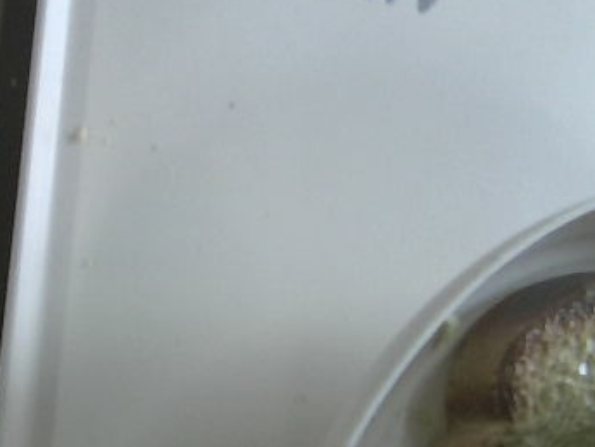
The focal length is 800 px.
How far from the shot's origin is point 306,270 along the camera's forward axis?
218mm

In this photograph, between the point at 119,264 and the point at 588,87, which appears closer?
the point at 119,264

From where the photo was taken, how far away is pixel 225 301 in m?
0.207

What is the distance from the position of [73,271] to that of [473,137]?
0.125 m

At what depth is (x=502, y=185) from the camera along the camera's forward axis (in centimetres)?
24.9

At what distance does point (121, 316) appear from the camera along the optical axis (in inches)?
7.65

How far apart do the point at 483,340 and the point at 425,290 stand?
0.068 metres

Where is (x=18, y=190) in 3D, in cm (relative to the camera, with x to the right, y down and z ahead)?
(-6.7, -0.8, 18.7)

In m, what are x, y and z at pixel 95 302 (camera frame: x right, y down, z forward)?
(-0.049, 0.019, 0.192)

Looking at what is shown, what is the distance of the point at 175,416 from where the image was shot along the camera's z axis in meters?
0.197

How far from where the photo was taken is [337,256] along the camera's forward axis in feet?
0.730

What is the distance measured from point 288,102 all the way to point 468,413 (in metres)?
0.098

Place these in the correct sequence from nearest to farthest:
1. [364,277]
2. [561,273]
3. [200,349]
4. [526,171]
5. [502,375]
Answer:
1. [502,375]
2. [561,273]
3. [200,349]
4. [364,277]
5. [526,171]

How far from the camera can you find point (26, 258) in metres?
0.185

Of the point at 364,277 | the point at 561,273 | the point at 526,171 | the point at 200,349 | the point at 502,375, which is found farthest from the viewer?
the point at 526,171

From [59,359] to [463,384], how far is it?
9.3cm

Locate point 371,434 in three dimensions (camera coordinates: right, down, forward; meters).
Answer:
(0.015, 0.043, 0.163)

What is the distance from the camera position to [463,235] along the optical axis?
0.241 meters

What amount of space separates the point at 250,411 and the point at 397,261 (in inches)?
2.37

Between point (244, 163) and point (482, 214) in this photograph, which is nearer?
point (244, 163)

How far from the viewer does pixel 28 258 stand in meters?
0.186

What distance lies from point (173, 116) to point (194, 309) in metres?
0.050

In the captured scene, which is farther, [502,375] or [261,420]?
[261,420]
